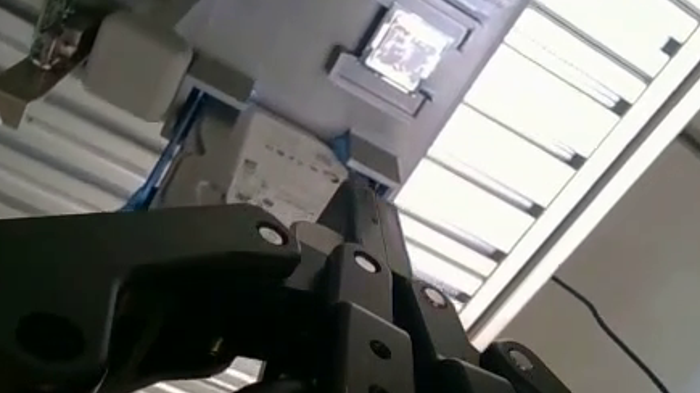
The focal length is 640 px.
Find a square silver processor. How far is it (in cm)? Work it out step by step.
Position in the image: (406, 52)
Edge pixels: (388, 80), (425, 20)
Apparent size = √((425 - 388)² + (80 - 20)²) = 70 px
Physical size ≈ 3.6 cm
Depth = focal length · physical size / apparent size = 640 · 3.6 / 70 = 32.9 cm
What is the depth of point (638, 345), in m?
1.47
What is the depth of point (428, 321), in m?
0.11
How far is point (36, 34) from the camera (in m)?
0.26
